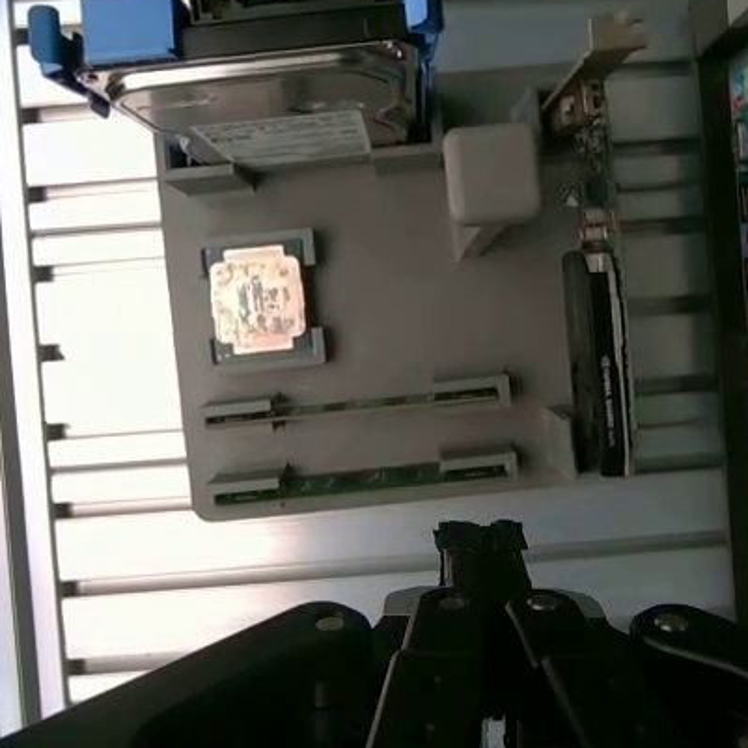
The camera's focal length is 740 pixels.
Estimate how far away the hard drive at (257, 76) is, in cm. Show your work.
Physical span ≈ 11.1 cm
Opposite edges: (75, 90), (430, 63)
Apparent span = √((430 - 75)² + (90 - 63)²) = 356 px
Depth = focal length · physical span / apparent span = 740 · 11.1 / 356 = 23.1 cm
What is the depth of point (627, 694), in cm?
8.2
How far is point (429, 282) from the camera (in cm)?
35.8
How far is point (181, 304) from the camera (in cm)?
36.0
